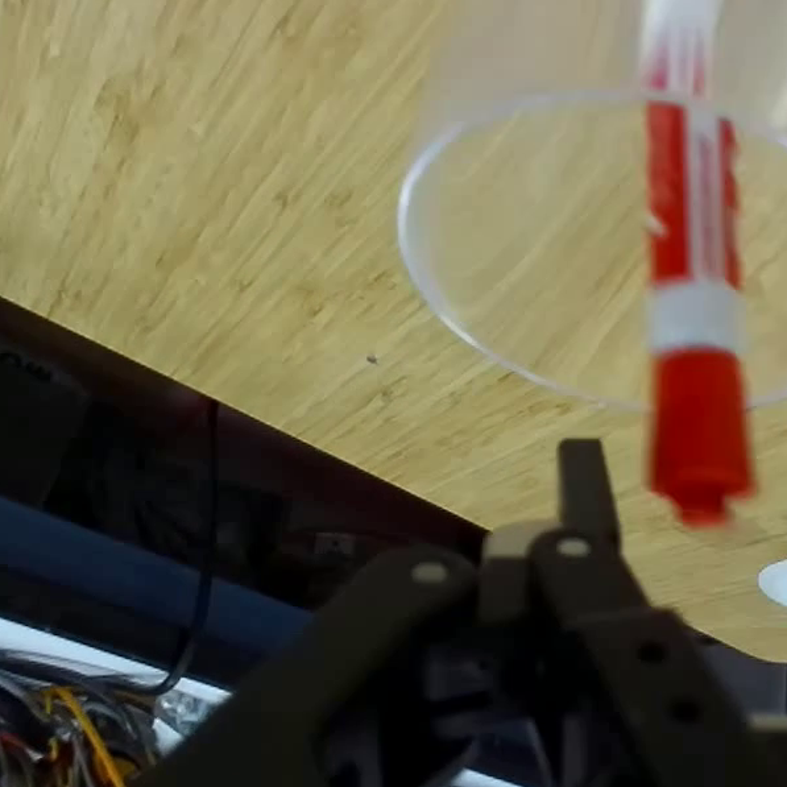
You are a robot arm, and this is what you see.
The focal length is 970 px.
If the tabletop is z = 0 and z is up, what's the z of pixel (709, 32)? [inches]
4.8 in.

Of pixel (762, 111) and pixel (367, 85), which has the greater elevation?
Pixel (762, 111).

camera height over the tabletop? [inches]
9.3 in.

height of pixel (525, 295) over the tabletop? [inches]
5.2 in.

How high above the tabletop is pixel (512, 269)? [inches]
5.1 in.

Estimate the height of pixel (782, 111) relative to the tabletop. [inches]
5.3 in.

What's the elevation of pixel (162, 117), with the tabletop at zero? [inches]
0.0 in.

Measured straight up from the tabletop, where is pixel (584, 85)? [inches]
5.3 in.

